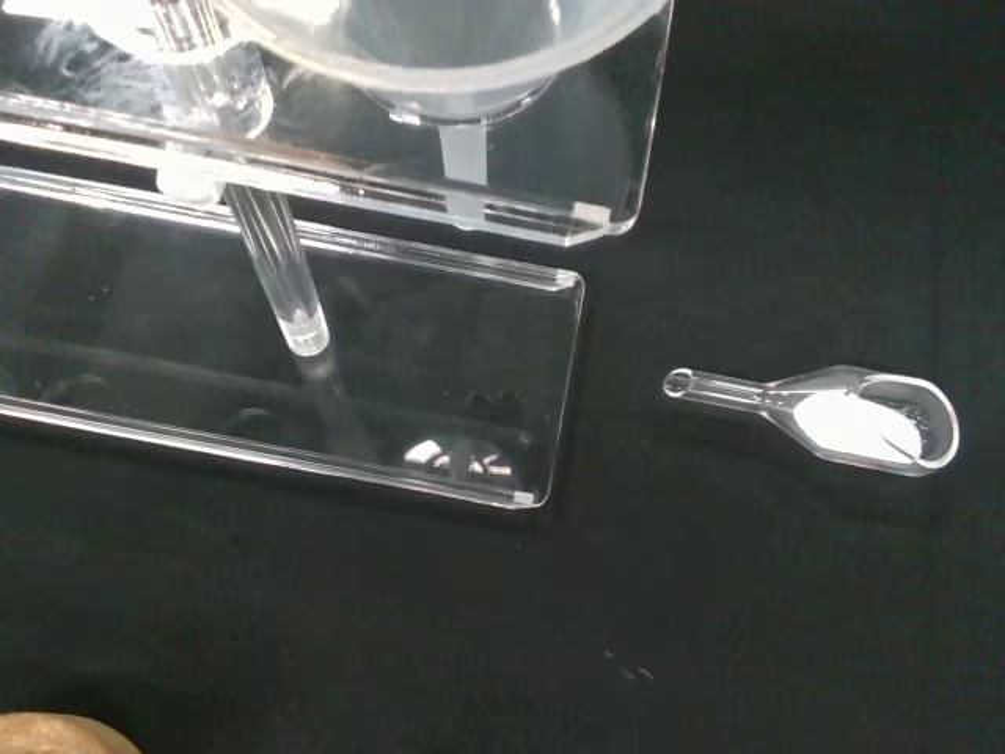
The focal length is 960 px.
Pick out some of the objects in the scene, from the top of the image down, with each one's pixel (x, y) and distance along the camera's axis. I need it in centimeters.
1. clear glass tube: [217, 82]; 18.6 cm
2. clear glass tube: [693, 385]; 36.4 cm
3. clear glass scoop: [889, 423]; 35.5 cm

